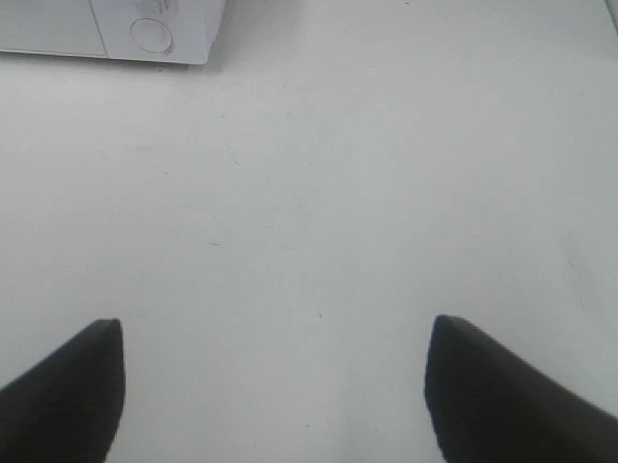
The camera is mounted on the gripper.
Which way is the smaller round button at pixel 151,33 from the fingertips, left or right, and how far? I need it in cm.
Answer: My estimate is 9.8 centimetres left.
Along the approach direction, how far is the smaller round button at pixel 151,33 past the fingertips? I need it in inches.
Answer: Around 15.4 inches to go.
